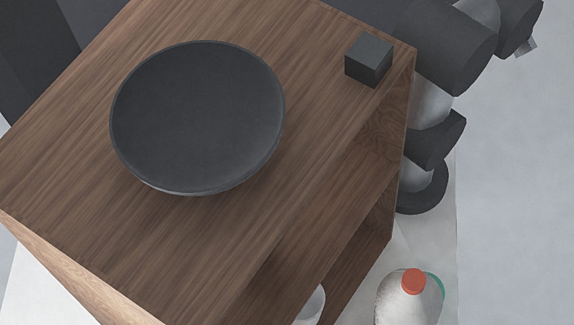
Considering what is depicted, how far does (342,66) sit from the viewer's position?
0.851 metres

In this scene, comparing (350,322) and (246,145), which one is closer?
(246,145)

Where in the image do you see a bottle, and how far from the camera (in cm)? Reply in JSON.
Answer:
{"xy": [408, 298], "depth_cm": 99.2}

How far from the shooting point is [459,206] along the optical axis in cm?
227.4

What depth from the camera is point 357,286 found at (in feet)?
4.241

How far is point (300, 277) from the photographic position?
1.024 meters

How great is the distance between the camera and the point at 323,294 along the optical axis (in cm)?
120.1

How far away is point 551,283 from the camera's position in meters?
2.151

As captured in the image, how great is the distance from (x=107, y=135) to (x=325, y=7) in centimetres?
28.0

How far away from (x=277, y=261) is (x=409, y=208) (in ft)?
1.192

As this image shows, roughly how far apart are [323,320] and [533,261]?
1.105 metres

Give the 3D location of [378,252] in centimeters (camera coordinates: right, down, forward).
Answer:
(15.3, 15.0, 131.7)

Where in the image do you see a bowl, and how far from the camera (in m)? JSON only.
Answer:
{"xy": [197, 117], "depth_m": 0.828}

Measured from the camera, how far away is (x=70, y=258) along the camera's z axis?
77.6 cm

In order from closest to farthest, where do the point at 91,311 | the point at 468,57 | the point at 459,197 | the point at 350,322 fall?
the point at 468,57, the point at 91,311, the point at 350,322, the point at 459,197

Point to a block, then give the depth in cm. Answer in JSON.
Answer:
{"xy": [368, 59], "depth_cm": 80.8}

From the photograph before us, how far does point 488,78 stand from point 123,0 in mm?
1337

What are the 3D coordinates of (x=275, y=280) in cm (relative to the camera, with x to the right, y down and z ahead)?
(-1.5, 15.3, 102.5)

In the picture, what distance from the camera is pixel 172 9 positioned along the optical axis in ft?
2.961

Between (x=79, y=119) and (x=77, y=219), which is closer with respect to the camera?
(x=77, y=219)
